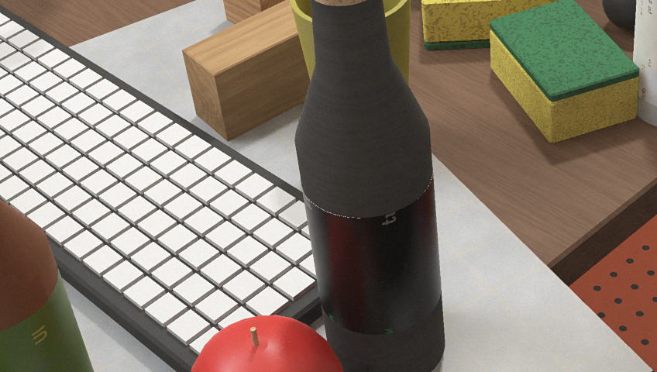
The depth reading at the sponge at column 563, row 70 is 29.1 inches.
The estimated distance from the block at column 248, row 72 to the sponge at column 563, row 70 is 7.5 inches.
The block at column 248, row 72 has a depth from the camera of 30.1 inches.
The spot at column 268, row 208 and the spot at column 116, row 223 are 3.4 inches apart.
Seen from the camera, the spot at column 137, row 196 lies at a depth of 28.8 inches.
